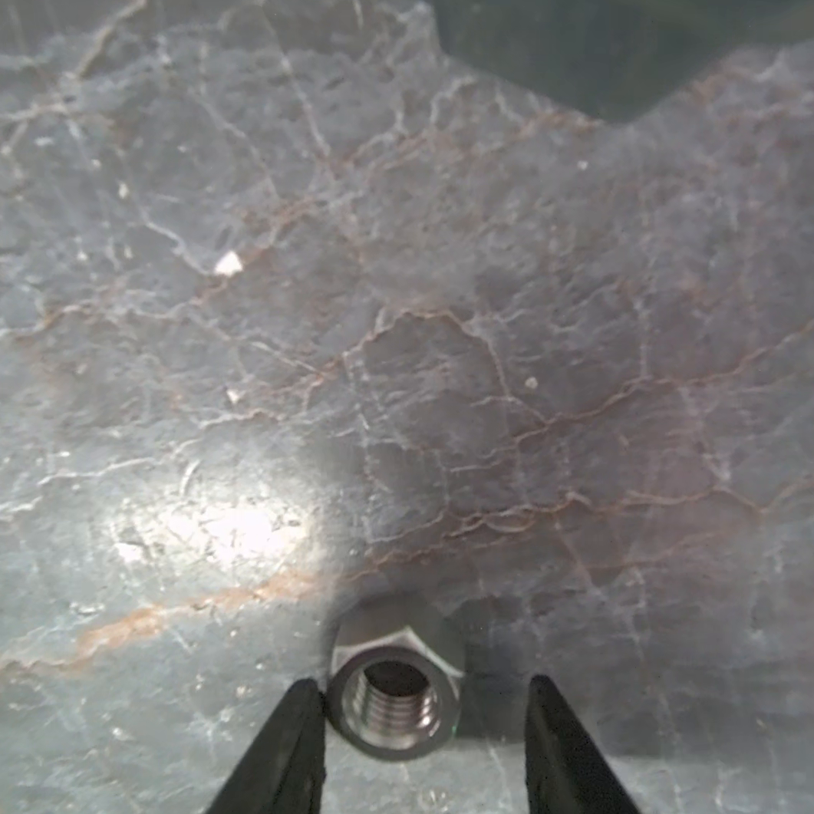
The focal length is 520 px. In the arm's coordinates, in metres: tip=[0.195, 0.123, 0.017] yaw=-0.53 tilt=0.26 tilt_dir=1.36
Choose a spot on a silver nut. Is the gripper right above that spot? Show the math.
Silver nut: at (393, 706)
Spot straight below the gripper: (420, 704)
Error right in the picture ≈ -0.006 m
Error up in the picture ≈ -0.004 m
Picture right, in the arm's axes = (cos(yaw), sin(yaw)) = (cos(-0.53), sin(-0.53)) = (0.863, -0.506)
Picture up, in the arm's axes = (-sin(yaw), cos(yaw)) = (0.506, 0.863)
Move = error right × picture right + error up × picture up = -0.006 × (0.863, -0.506) + (-0.004) × (0.506, 0.863) = (-0.007, 0.000) m
New position = tip + move = (0.195, 0.123) + (-0.007, 0.000) = (0.188, 0.123) m
Distance to move = √((-0.007)² + 0.000²) = 0.007 m
Lined up (within 0.02 m)? 0.007 < 0.02, so yes
